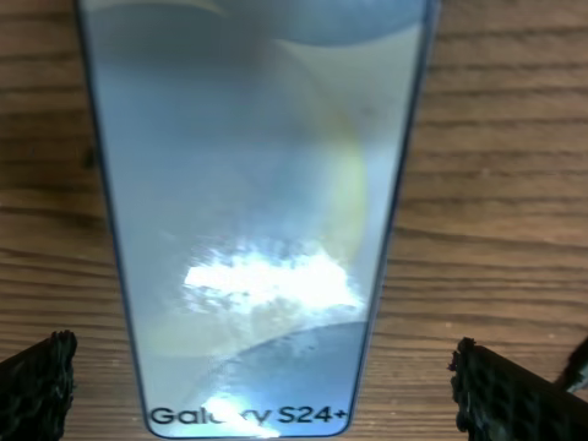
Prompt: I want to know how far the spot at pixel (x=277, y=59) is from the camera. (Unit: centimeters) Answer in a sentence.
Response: The camera is 8.7 cm from the spot at pixel (x=277, y=59).

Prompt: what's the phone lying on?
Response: a brown wood-grain surface

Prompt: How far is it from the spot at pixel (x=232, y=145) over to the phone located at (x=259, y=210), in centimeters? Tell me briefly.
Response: About 1.9 cm.

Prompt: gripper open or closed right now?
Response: open

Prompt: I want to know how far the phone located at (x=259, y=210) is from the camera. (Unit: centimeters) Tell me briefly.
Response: Somewhere near 10.4 cm.

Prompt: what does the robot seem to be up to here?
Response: It looks to be lining up to pick up the phone.

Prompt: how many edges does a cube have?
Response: 12

